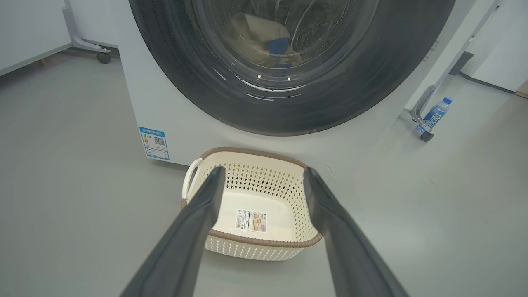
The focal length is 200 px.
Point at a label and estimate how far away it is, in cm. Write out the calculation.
Position in the image: (252, 220)
Endpoints: (236, 218), (266, 222)
Size in pixels = sqrt((266 - 236)^2 + (222 - 218)^2) = 30 px
Physical size ≈ 7.7 cm
Depth = focal length * physical size / size in pixels = 200 * 7.7 / 30 = 51.3 cm
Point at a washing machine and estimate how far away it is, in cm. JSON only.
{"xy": [285, 77], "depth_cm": 41.1}
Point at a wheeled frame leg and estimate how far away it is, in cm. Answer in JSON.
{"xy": [79, 43], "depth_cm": 97.9}
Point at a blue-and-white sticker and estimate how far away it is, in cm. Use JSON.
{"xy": [153, 136], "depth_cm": 52.3}
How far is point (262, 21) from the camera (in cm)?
45.2
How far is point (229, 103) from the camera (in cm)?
39.7
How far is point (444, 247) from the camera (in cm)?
56.7
